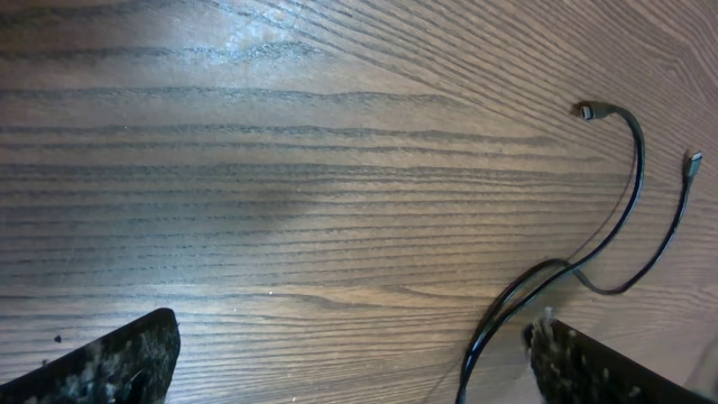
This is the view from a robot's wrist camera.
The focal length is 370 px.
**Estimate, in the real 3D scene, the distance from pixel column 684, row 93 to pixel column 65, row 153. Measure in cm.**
43.7

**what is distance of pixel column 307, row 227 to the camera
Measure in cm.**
19.0

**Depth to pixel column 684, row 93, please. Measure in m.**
0.313

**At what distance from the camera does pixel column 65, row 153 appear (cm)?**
13.1

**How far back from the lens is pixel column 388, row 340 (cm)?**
25.5

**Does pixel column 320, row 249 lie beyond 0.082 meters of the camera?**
Yes.

